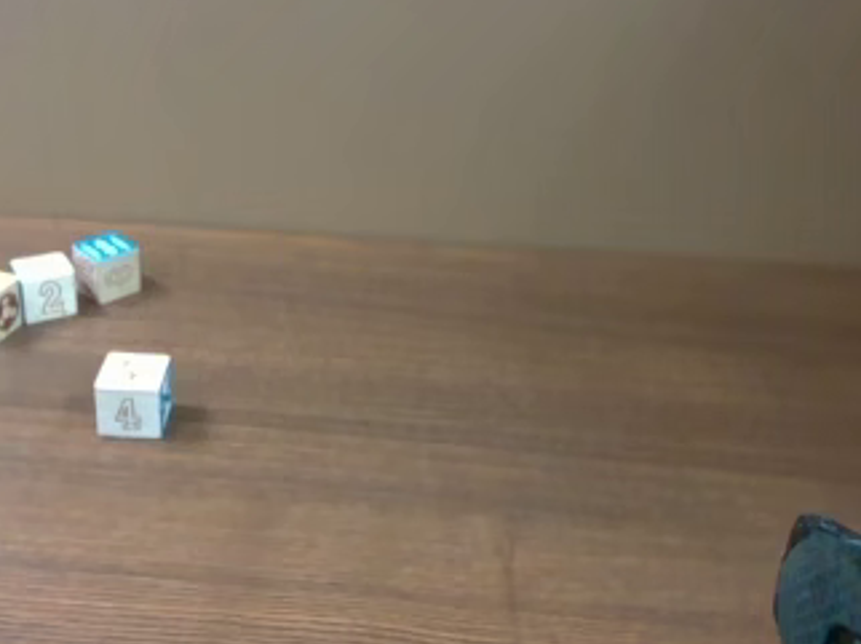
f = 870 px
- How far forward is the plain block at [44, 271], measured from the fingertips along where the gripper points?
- ~371 mm
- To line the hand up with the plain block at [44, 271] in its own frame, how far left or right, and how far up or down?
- Left: 184 mm; down: 153 mm
